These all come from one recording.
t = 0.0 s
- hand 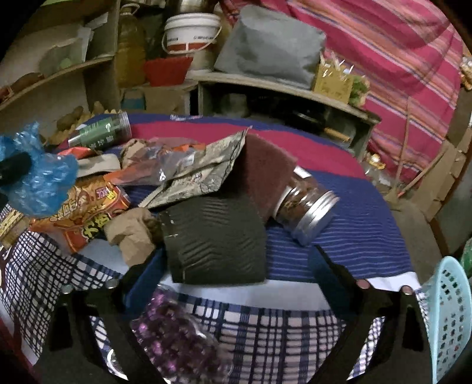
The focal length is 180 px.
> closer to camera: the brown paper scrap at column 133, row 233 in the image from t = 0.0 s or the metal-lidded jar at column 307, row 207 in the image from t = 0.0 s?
The brown paper scrap
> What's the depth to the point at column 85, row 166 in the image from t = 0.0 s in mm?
Approximately 171 millimetres
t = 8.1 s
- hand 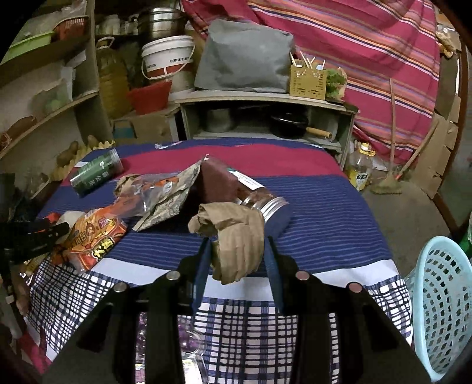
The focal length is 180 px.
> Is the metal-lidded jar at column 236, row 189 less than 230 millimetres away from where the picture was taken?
Yep
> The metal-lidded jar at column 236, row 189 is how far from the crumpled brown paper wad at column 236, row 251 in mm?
Approximately 83 millimetres
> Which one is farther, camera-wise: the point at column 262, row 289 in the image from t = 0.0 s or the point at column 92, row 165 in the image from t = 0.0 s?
The point at column 92, row 165 in the image from t = 0.0 s
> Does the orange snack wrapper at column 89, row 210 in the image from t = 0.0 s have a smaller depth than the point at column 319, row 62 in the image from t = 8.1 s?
Yep
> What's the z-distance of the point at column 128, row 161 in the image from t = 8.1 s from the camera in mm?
Approximately 378 millimetres
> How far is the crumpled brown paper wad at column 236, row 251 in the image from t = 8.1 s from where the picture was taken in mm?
Approximately 109 millimetres
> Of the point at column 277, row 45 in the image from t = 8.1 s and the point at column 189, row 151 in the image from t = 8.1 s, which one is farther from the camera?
The point at column 277, row 45 in the image from t = 8.1 s
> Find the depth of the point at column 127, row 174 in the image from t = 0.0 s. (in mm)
Approximately 188 millimetres
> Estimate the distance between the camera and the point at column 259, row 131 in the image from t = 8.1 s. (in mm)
Approximately 830 millimetres
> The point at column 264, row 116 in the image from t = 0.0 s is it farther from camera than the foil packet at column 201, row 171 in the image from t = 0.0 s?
Yep
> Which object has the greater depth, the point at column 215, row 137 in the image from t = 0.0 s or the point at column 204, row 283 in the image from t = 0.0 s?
The point at column 215, row 137 in the image from t = 0.0 s
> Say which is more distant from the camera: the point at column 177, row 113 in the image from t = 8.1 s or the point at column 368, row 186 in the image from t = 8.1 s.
The point at column 368, row 186 in the image from t = 8.1 s
